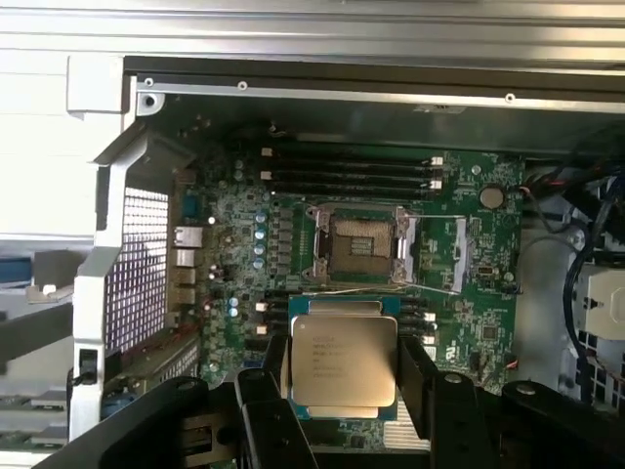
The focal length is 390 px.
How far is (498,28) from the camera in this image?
36.2cm

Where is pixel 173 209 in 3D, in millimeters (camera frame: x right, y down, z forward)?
(-118, -25, 327)

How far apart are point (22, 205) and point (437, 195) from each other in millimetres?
406

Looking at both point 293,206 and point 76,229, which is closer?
point 293,206

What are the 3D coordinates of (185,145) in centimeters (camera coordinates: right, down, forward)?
(-9.2, -6.8, 27.9)

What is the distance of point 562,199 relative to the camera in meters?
0.36

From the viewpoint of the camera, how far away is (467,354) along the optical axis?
0.35 m

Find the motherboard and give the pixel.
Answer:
(468, 284)

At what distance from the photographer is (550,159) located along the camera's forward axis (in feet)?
1.10

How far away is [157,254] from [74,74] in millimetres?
141

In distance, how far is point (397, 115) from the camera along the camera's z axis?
264mm

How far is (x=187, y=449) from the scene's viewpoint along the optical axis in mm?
93

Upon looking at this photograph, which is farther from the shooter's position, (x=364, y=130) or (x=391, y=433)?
(x=391, y=433)

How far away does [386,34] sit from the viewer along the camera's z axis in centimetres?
36.6

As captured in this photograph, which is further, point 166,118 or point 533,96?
point 166,118

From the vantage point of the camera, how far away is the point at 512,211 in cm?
34.7

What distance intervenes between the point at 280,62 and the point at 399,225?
0.19 metres

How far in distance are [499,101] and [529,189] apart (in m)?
0.18
